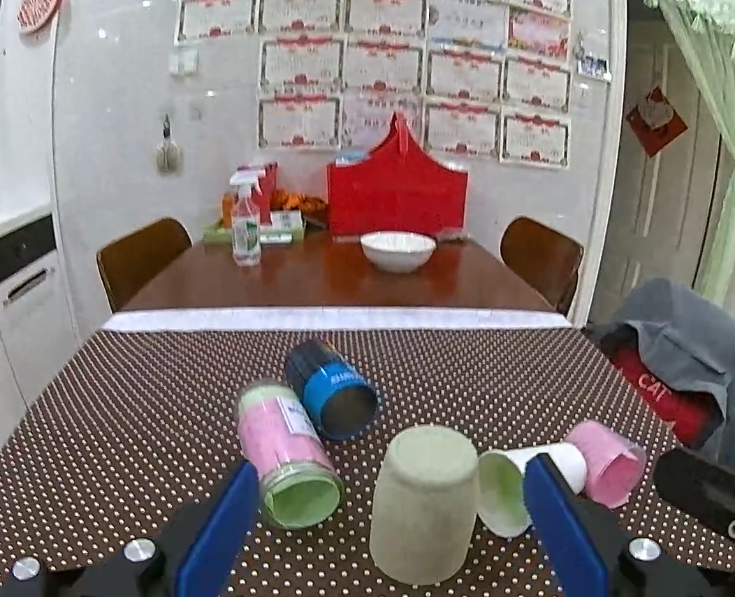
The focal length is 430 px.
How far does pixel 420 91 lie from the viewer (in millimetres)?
1321

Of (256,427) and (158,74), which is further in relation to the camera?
(158,74)

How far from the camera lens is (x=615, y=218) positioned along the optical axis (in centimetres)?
234.8

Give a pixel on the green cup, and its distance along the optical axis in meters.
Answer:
[424, 505], 0.241 meters

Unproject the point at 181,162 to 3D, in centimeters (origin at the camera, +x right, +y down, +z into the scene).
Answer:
(-63.0, -47.6, 132.9)

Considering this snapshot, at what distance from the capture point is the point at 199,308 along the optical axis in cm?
72.6

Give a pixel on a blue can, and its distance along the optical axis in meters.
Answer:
[333, 390], 0.399 meters

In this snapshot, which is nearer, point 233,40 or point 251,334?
point 251,334

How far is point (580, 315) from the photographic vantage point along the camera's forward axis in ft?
5.556

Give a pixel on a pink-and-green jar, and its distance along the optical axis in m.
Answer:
(288, 467), 0.296 m

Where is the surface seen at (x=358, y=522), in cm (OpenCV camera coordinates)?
(-0.9, 18.3, 32.3)

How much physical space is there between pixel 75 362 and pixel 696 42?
7.563 ft

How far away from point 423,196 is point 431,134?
0.288 metres

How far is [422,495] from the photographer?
0.240 m

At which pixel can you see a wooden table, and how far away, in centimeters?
[316,282], 86.3 centimeters

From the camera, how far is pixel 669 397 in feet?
2.143

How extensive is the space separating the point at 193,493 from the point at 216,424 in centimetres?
10.5

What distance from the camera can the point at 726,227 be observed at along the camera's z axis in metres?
1.574

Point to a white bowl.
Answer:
(397, 251)

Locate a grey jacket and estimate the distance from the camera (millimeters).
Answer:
[700,338], 645 millimeters

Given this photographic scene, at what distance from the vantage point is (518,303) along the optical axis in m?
0.800

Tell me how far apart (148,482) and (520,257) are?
3.873ft

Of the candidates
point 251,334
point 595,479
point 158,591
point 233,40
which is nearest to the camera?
point 158,591
